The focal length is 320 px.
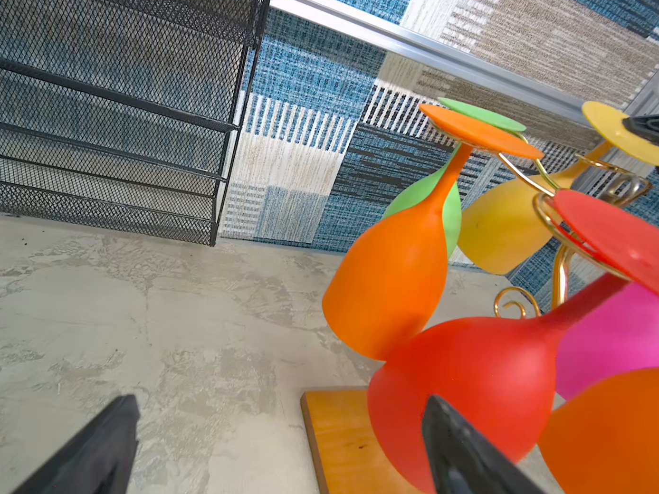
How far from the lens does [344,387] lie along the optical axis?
17.80 inches

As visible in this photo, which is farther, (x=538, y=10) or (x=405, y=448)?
(x=538, y=10)

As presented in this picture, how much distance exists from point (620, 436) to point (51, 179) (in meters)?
0.654

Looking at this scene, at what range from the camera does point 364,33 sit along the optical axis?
1.404 ft

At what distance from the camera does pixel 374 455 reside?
1.244 feet

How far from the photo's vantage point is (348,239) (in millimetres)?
733

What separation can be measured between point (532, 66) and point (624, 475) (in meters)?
0.607

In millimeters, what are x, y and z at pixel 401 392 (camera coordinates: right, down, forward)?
(42, 85, 215)

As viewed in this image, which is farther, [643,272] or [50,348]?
[50,348]

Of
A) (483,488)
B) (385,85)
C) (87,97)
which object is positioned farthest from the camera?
(385,85)

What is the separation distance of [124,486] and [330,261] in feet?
1.934

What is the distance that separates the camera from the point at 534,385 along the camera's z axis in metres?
0.184

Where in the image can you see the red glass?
(476, 384)

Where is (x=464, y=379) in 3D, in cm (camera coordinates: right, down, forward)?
(7.0, 6.6, 18.9)

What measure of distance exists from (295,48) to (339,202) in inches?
11.31

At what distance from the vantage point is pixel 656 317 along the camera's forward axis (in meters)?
0.283

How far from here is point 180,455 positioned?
0.310 metres

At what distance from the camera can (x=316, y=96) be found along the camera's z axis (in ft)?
1.718
